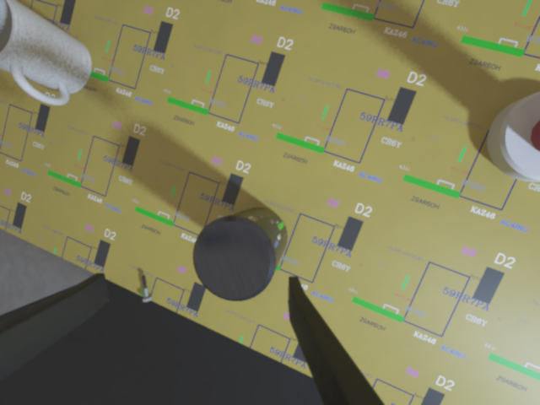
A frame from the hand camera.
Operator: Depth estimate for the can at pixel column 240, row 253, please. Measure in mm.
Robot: Approx. 195 millimeters.
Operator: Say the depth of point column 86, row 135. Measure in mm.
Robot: Approx. 341 millimeters.
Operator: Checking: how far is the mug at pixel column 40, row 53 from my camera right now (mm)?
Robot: Approx. 276 millimeters.
